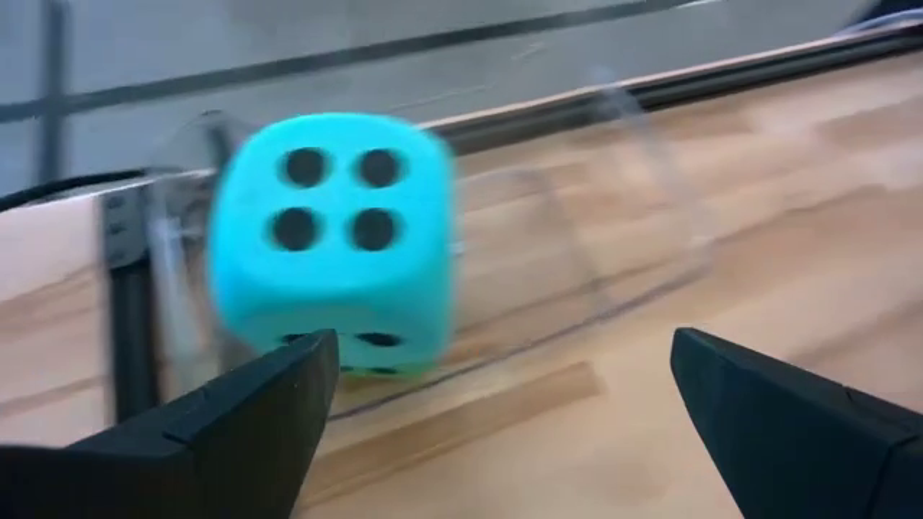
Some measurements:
The move that takes the tool tip to the teal die, in its own frame, is 6 centimeters left, 1 centimeter up and 6 centimeters forward.
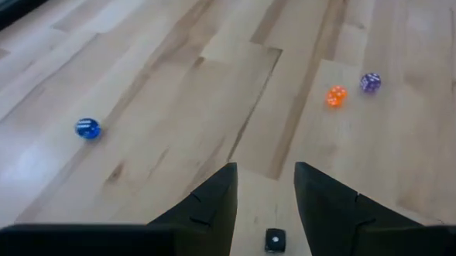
The move that takes the tool tip to the tiny black die at column 275, row 240, in its own frame, is 1 centimeter right, 7 centimeters down and 3 centimeters forward.
